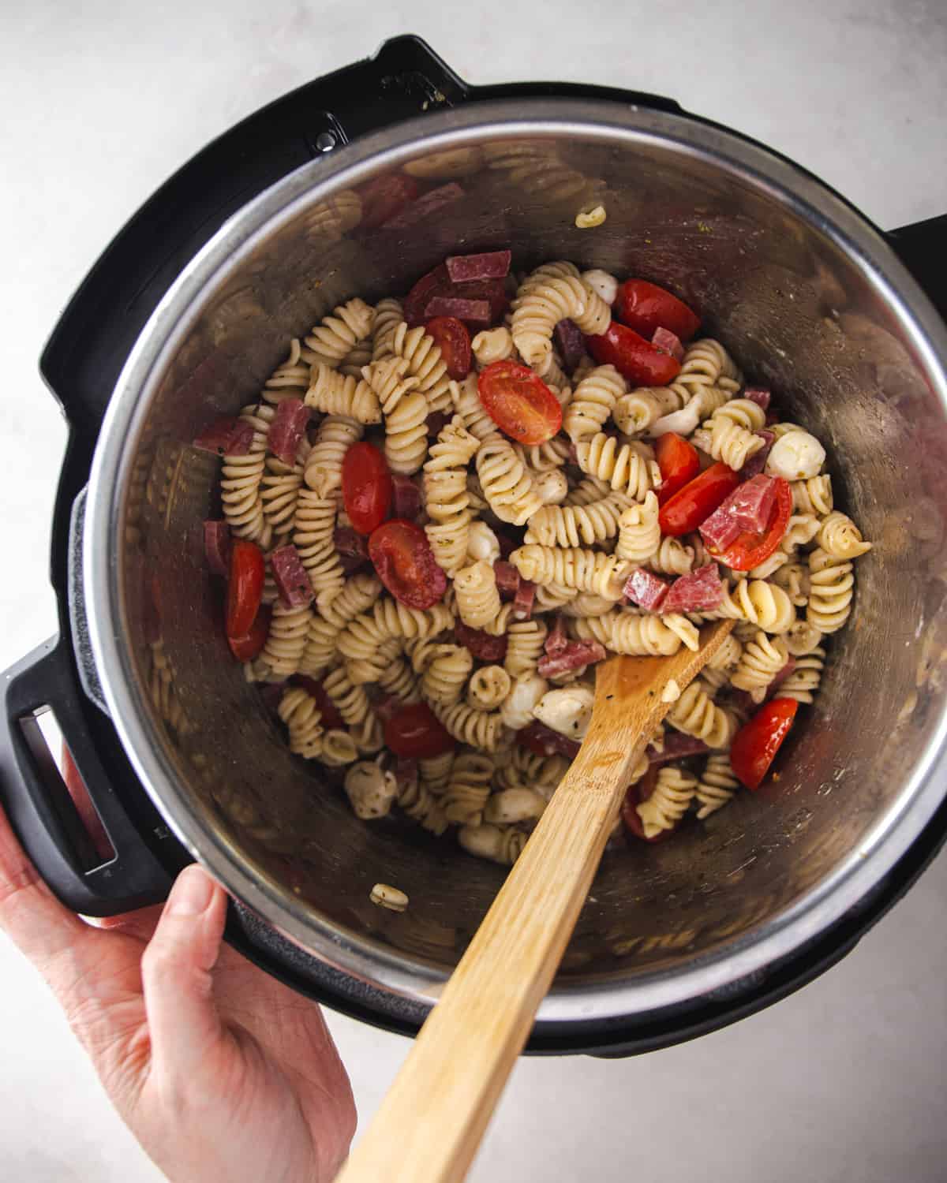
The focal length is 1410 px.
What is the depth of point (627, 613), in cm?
39.6
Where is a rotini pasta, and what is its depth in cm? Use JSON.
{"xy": [578, 523], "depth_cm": 39.3}
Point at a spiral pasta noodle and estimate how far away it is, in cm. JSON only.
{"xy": [449, 494], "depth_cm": 38.3}
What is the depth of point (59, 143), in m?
0.458
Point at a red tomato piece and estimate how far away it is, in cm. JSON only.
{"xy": [244, 587], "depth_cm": 37.7}
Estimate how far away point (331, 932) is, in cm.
33.1
